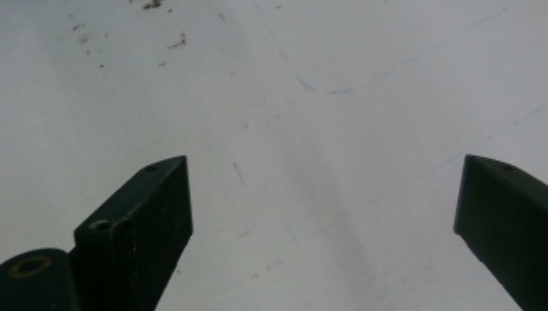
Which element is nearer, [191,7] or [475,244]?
[475,244]

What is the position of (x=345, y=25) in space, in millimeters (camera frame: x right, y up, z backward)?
(49, 88, -246)

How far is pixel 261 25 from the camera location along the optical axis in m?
0.248

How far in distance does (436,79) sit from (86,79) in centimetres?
23.6

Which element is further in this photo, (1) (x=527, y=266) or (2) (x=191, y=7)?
(2) (x=191, y=7)

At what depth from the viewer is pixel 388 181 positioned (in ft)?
0.769

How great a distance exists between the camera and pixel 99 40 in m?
0.251

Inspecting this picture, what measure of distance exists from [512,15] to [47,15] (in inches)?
12.56

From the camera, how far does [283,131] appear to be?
0.240 metres

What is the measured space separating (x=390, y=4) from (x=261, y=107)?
11.4cm

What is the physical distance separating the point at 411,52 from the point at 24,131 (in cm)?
26.5

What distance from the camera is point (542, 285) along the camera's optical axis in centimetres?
6.8

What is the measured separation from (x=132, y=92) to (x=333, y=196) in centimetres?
15.0

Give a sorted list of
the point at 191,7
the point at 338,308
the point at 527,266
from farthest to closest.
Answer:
1. the point at 191,7
2. the point at 338,308
3. the point at 527,266

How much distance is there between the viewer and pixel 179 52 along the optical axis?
0.814 feet

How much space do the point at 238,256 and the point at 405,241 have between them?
10.8 centimetres

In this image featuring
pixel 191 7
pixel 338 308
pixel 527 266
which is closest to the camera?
pixel 527 266

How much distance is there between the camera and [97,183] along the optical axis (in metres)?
0.242

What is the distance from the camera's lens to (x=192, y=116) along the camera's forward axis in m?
0.244

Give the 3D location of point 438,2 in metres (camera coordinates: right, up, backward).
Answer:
(0.114, 0.105, -0.245)

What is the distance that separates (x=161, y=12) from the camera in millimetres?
251

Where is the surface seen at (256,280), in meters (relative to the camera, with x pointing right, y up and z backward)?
(-0.011, -0.080, -0.232)
